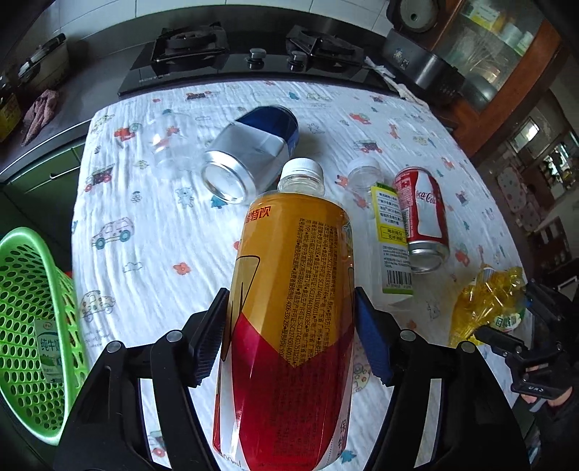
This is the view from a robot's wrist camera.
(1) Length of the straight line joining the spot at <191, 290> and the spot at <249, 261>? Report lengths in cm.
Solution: 9.7 cm
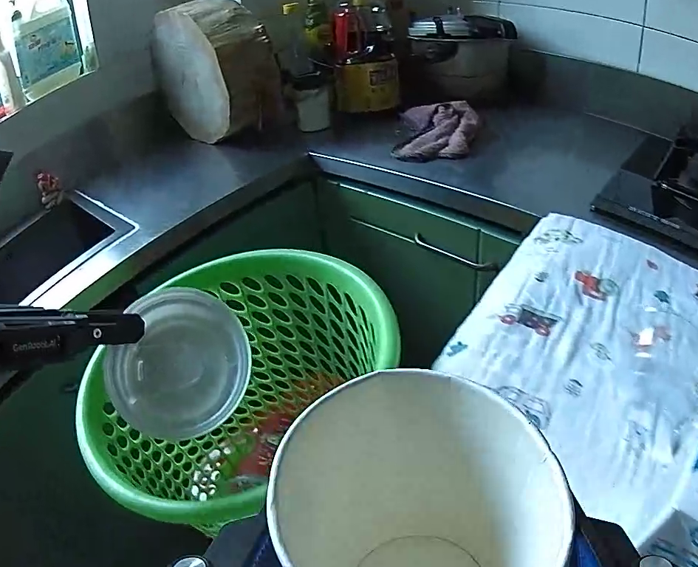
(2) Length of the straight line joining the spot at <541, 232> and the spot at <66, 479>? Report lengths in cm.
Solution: 71.6 cm
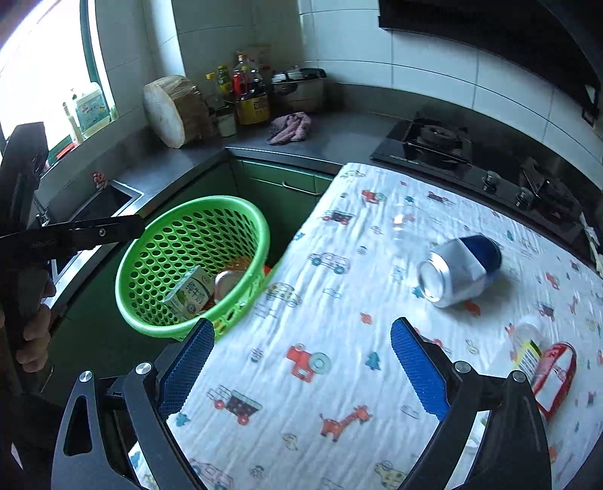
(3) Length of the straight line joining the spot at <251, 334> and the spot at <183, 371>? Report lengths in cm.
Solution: 16.8 cm
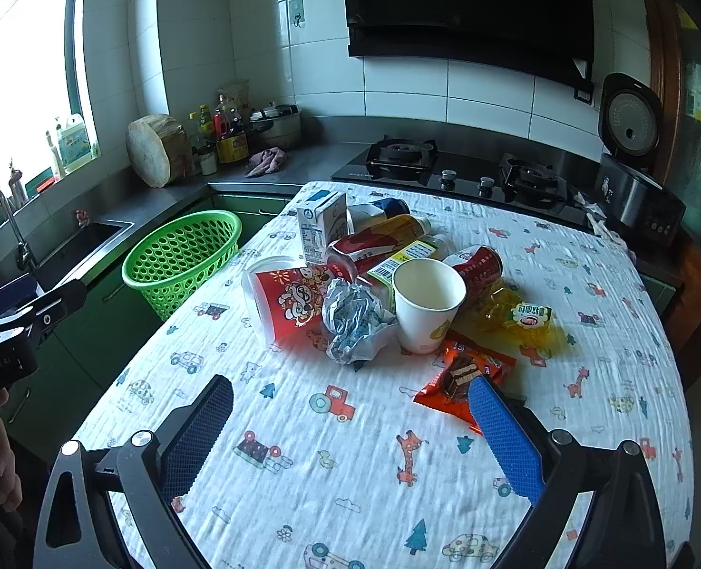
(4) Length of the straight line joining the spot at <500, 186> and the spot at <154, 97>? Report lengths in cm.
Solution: 132.0 cm
